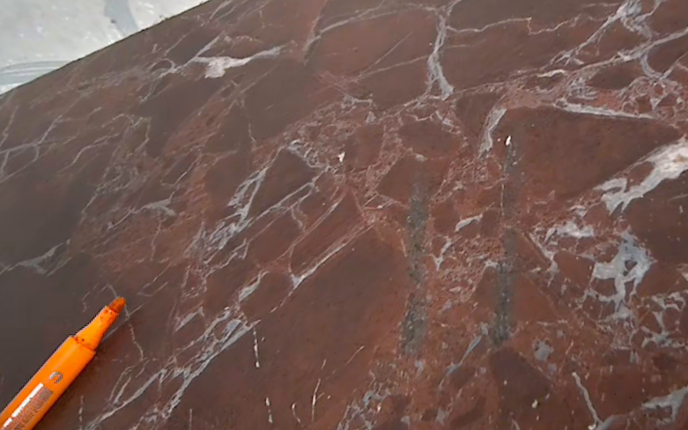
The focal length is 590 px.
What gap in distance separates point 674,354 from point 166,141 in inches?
14.05

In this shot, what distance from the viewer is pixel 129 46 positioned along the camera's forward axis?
1.842 feet

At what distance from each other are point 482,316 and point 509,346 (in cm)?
1.9

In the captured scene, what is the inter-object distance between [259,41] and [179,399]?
0.25 metres

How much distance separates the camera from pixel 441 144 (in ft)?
1.07

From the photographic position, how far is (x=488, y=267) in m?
0.27

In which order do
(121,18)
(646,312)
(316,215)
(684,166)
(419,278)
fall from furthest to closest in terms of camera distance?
(121,18) > (316,215) > (419,278) > (684,166) > (646,312)

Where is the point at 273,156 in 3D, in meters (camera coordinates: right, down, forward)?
(-0.039, -0.035, 0.388)

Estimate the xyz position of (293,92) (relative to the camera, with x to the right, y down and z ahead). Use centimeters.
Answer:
(-3.0, -7.8, 41.7)

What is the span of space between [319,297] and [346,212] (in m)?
0.05

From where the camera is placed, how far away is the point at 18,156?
533 mm

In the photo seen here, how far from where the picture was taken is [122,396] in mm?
339

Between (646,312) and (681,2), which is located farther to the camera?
(681,2)

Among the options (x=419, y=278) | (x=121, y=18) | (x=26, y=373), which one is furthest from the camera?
(x=121, y=18)

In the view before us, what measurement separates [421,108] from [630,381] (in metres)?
0.19

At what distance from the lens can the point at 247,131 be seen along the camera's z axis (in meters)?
0.41

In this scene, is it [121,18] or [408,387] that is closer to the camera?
[408,387]

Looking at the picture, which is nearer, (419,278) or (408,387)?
(408,387)

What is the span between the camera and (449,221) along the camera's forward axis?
29.4 cm

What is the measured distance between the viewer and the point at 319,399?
0.916ft

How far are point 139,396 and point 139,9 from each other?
1.257ft

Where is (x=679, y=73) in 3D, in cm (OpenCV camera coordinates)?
(17.0, -6.7, 26.9)

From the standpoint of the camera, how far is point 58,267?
0.43m
